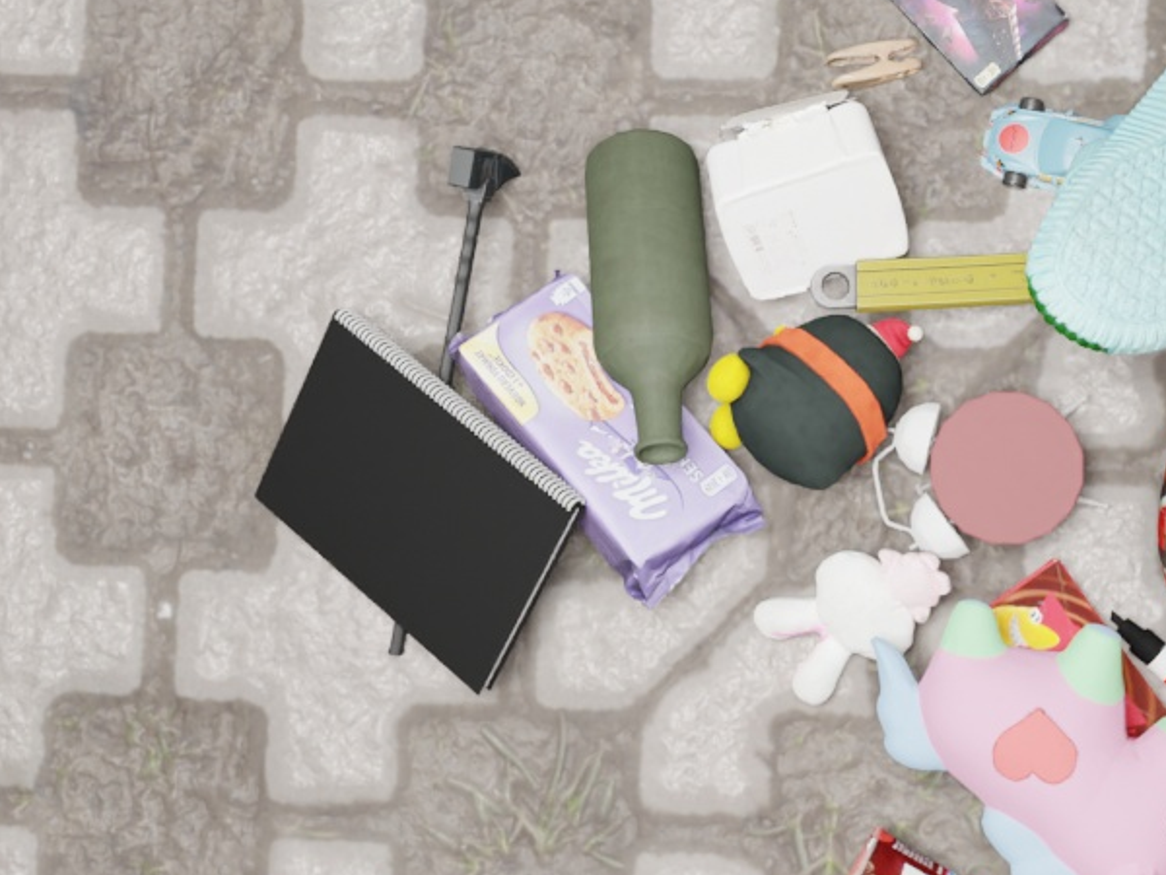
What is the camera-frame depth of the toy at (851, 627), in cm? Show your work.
Edge pixels: (791, 680), (949, 579)
Real size across the view ≈ 11.5 cm
Size in pixels = √((949 − 791)² + (680 − 579)²) = 188 px
Focal length ≈ 1780 px
Depth = focal length × real size / size in pixels = 1780 × 11.5 / 188 = 108.9 cm
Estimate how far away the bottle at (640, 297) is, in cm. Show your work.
Edge pixels: (638, 130), (663, 464)
Real size across the view ≈ 20.1 cm
Size in pixels = √((663 − 638)² + (464 − 130)²) = 335 px
Depth = focal length × real size / size in pixels = 1780 × 20.1 / 335 = 106.8 cm
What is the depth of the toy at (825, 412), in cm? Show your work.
Edge pixels: (705, 385), (903, 385)
Real size across the view ≈ 12.0 cm
Size in pixels = 903 − 705 = 198 px
Depth = focal length × real size / size in pixels = 1780 × 12.0 / 198 = 107.9 cm
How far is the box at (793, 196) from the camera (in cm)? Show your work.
Edge pixels: (743, 114), (808, 291)
Real size across the view ≈ 11.7 cm
Size in pixels = √((808 − 743)² + (291 − 114)²) = 189 px
Depth = focal length × real size / size in pixels = 1780 × 11.7 / 189 = 110.2 cm
